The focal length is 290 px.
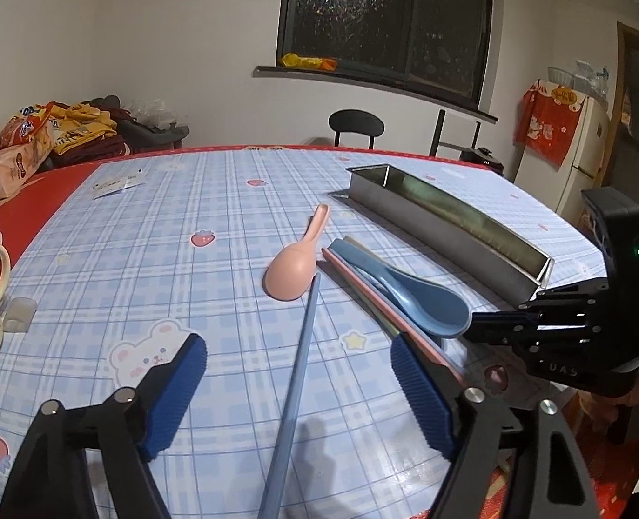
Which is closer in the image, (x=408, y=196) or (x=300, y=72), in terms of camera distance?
(x=408, y=196)

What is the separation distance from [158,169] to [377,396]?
1.562ft

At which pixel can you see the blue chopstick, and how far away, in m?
[295,384], 0.162 m

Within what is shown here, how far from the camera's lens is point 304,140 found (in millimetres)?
1315

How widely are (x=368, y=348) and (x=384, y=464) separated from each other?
84mm

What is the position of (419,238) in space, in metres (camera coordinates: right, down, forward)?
(0.119, -0.025, 0.326)

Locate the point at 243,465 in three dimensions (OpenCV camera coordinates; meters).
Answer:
(-0.037, 0.106, 0.115)

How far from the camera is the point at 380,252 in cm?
29.4

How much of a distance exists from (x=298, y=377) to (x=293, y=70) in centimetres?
128.8

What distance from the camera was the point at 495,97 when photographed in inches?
57.18

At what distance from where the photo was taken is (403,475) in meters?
0.119

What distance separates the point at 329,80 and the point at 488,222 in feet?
3.838

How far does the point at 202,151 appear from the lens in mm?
519

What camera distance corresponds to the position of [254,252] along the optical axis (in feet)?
0.869

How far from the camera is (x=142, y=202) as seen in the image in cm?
32.3

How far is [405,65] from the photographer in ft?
4.325

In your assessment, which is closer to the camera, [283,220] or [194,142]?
[283,220]

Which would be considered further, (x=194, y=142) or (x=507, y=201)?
(x=194, y=142)
